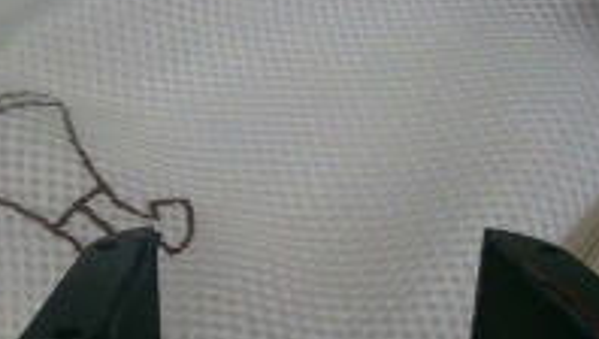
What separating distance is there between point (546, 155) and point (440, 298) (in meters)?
0.060

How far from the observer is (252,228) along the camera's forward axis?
0.178m

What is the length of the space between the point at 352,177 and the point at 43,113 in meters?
0.093

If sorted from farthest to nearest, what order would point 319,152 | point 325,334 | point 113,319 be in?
1. point 319,152
2. point 325,334
3. point 113,319

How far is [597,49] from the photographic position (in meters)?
0.226

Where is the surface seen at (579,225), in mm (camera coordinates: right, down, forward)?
(75, 15, 181)

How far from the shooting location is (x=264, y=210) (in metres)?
0.182

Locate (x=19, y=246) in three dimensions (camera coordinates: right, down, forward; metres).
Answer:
(-0.074, 0.020, 0.168)

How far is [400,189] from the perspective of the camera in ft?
0.621

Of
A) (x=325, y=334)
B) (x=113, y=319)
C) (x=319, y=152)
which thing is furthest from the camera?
(x=319, y=152)

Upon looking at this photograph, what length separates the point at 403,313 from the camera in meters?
0.161

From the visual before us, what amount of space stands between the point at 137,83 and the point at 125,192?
0.042m

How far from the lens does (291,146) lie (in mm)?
198

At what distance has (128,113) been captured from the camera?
0.653 ft

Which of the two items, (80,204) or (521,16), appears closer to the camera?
(80,204)

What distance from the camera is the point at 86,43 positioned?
0.211 m

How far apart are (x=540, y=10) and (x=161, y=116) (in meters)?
0.135

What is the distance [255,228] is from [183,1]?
0.093 metres

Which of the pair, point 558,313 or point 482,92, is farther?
point 482,92

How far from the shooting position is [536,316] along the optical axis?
0.084 metres

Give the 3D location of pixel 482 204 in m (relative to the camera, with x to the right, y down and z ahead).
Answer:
(0.050, 0.010, 0.184)

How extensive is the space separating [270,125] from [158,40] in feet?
0.163

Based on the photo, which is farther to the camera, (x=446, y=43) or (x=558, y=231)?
(x=446, y=43)
